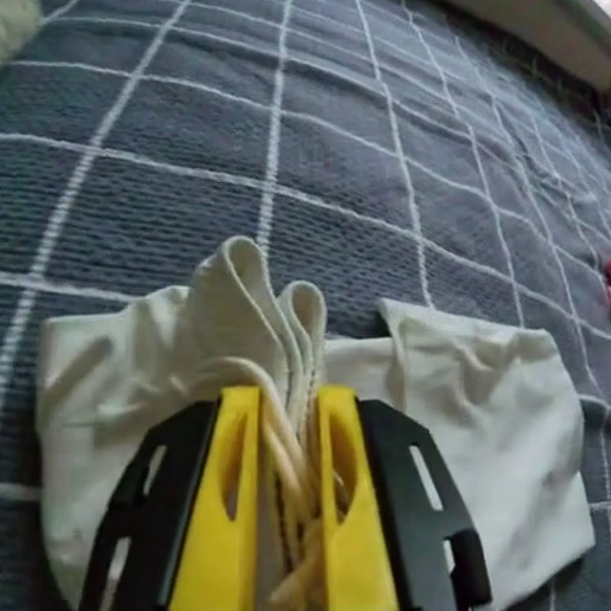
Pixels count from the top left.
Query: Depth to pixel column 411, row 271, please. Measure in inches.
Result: Close to 17.4 in.
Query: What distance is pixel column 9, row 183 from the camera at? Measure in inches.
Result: Around 12.0 in.
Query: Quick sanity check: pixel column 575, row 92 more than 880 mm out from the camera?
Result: Yes.
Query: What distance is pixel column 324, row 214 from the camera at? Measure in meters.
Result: I'd estimate 0.433 m.
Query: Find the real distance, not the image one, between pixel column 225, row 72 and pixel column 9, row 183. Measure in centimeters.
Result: I get 34.1 cm.
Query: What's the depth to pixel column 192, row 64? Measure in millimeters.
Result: Roughly 501 mm.
